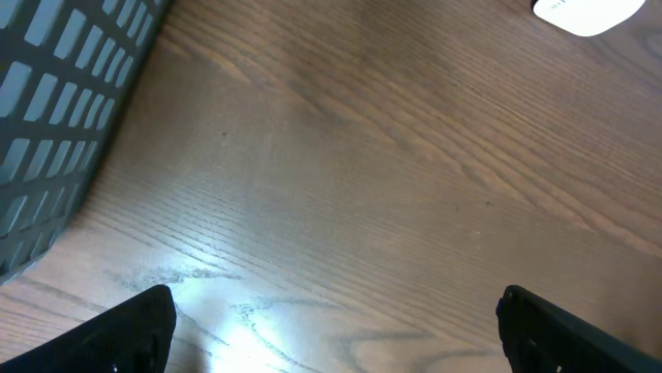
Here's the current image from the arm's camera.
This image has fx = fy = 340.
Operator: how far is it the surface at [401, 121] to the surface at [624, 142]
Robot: About 293 millimetres.
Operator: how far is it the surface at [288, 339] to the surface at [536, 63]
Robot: About 415 millimetres.
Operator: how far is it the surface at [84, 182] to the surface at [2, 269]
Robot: About 96 millimetres.
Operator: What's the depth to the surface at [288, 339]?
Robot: About 353 millimetres.
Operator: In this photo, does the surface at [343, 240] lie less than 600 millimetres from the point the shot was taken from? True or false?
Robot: True.
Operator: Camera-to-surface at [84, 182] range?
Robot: About 288 millimetres.
